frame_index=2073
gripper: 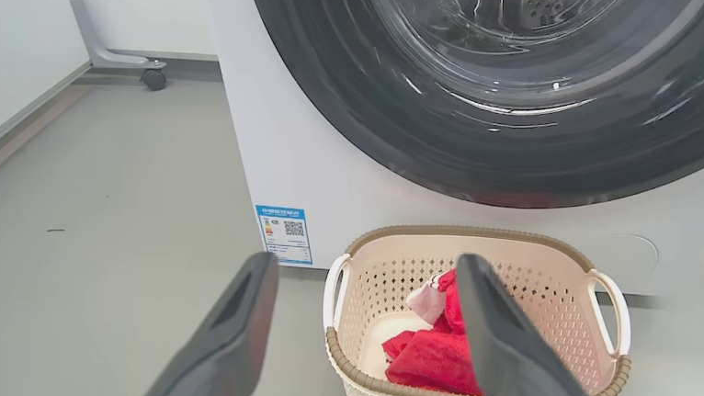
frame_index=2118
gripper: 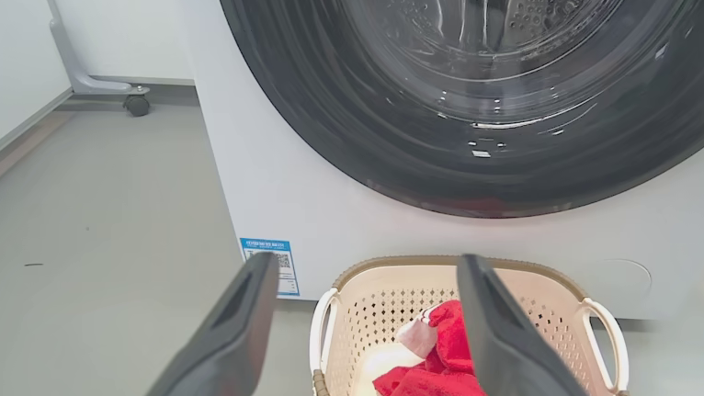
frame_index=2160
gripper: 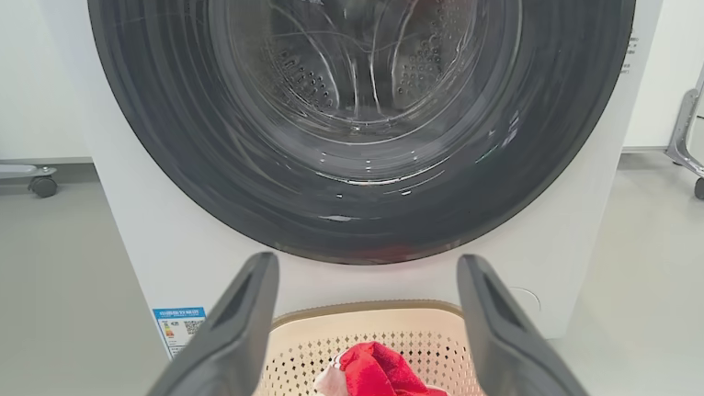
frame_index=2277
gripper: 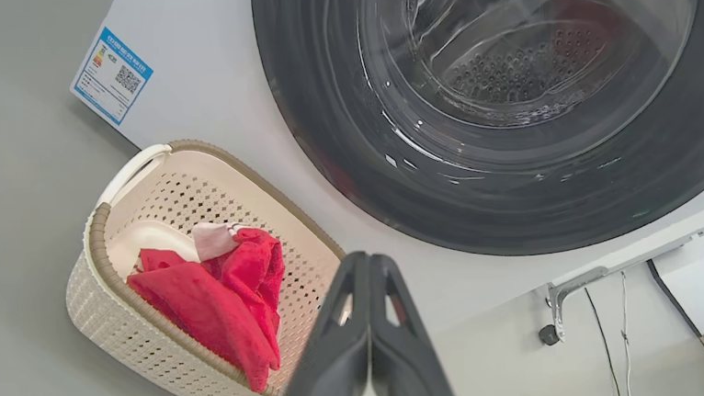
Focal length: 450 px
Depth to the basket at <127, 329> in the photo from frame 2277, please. 359 mm.
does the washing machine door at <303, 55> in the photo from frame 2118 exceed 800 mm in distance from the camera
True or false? False.
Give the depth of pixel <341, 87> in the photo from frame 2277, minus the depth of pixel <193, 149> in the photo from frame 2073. -511 mm.
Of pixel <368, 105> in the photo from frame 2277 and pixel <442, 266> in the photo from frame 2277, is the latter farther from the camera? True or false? True.
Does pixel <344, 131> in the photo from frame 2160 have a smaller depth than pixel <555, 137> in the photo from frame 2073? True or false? False.
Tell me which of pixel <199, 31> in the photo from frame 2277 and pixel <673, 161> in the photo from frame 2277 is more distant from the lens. Pixel <199, 31> in the photo from frame 2277.
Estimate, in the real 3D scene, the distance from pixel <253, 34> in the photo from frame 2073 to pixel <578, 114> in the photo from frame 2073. 314 mm.
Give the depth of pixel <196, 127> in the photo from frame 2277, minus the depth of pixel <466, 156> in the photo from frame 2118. 107 mm.
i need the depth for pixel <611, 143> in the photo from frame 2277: 419 mm.
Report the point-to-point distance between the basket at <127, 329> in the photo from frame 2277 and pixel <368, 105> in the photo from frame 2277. 284 mm.
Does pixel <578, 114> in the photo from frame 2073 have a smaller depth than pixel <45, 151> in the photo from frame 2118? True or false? True.
